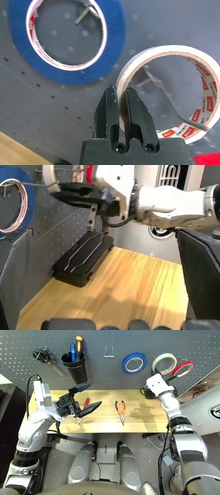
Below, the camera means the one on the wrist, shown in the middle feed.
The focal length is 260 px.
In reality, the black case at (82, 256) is 3.3 inches wide.
